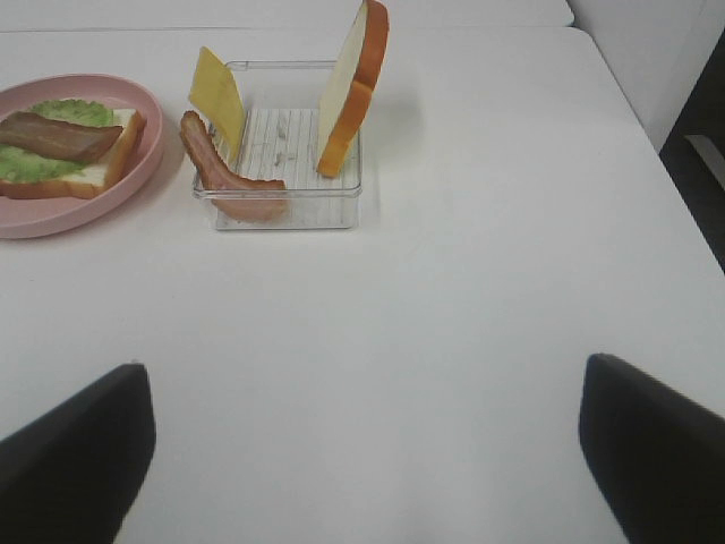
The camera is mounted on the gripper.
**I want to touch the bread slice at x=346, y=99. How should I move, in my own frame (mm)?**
left: 6 mm, up: 25 mm and forward: 362 mm

